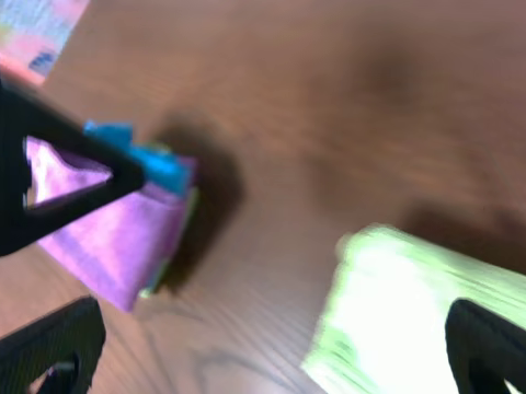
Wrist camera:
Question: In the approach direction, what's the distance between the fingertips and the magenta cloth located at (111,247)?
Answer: ~19.5 cm

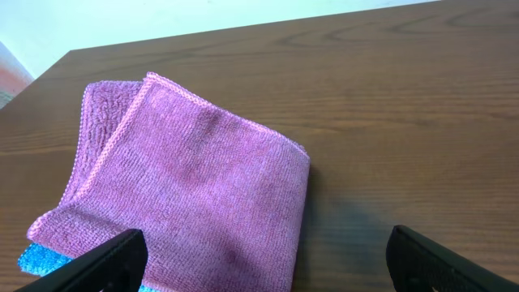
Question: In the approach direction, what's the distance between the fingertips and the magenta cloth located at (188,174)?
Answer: ~7.6 cm

